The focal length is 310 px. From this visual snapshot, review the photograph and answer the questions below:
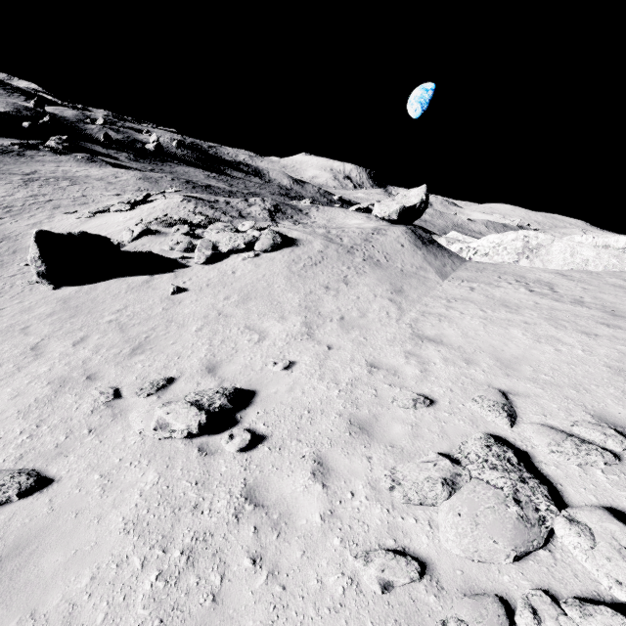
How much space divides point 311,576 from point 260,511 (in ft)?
3.56

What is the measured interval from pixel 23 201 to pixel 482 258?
1340 inches

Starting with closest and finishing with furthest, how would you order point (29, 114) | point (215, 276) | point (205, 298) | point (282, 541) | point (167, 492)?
point (282, 541) < point (167, 492) < point (205, 298) < point (215, 276) < point (29, 114)

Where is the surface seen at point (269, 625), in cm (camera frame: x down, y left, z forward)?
(317, 44, 318)

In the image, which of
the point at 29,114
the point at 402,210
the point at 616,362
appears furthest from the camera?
the point at 29,114

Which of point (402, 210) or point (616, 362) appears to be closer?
point (616, 362)

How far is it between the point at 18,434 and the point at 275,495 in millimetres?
5266

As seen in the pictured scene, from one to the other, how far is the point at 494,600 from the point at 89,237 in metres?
16.3

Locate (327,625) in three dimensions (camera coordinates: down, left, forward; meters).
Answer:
(3.14, -0.14, 3.14)

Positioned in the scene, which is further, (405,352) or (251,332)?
(251,332)

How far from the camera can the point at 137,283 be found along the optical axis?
13.3m

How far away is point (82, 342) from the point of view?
916cm

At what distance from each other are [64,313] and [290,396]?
9698mm

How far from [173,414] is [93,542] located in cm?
212

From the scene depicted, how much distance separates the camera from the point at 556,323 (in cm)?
930

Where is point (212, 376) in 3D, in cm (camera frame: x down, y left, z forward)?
(152, 242, 755)

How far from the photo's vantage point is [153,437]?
5.71 m

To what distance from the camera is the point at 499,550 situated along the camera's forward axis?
3531mm

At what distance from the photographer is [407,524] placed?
4.01 meters

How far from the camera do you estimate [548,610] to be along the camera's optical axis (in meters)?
3.05

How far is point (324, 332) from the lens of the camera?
9352 mm

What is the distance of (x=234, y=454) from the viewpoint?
5312 mm
